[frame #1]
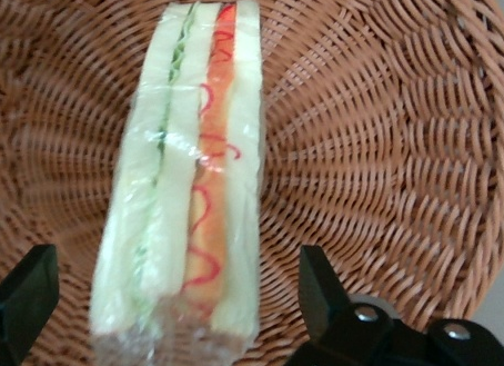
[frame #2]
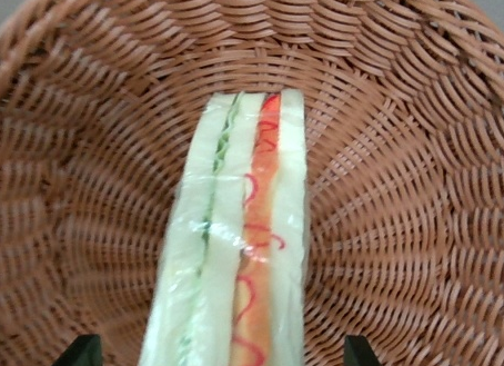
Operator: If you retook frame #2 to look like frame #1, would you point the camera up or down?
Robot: Down.
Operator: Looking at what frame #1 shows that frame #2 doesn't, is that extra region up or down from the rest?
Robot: Down.
